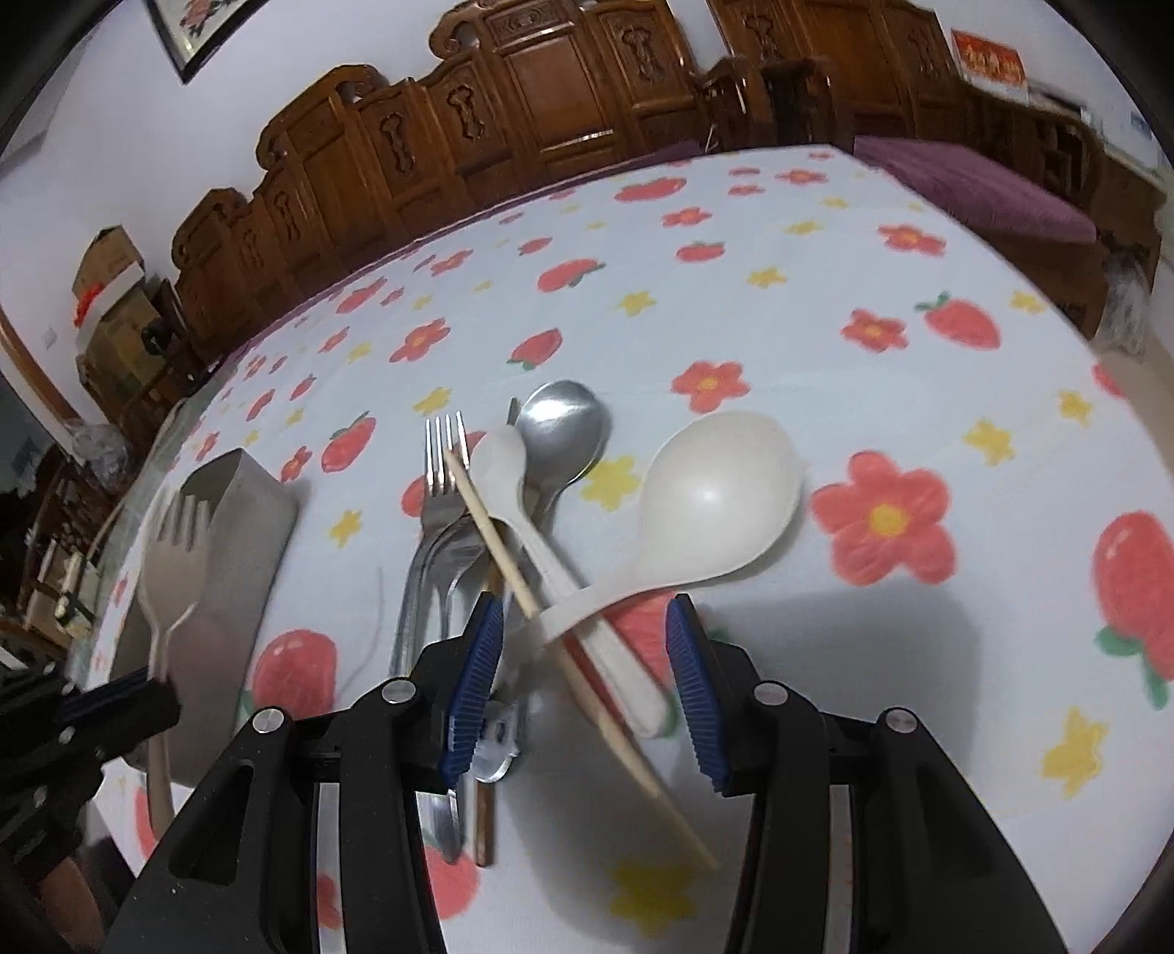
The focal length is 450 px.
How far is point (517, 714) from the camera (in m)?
0.135
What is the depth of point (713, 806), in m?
0.100
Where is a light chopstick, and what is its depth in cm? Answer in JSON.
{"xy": [509, 568], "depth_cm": 15.6}
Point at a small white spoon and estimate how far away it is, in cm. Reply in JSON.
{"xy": [507, 470], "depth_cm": 17.9}
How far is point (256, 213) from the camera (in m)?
1.026
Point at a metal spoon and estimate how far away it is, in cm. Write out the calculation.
Location: (566, 434)
Endpoints: (518, 412), (584, 475)
Apparent size = √((584 − 518)² + (475 − 412)²) = 91 px
Actual size ≈ 4.0 cm
Distance = focal length × actual size / apparent size = 450 × 4.0 / 91 = 19.8 cm
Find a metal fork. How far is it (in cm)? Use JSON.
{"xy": [441, 470], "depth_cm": 21.2}
